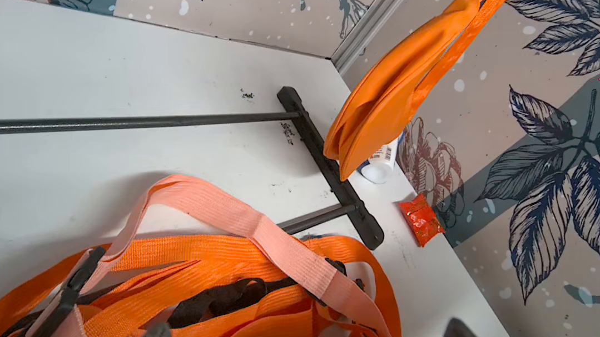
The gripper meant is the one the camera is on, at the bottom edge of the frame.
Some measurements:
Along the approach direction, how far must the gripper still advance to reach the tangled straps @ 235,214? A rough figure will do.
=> I'd say 29 cm.
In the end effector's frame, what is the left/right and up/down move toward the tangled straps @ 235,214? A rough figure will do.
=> Move 8 cm left and 21 cm down.
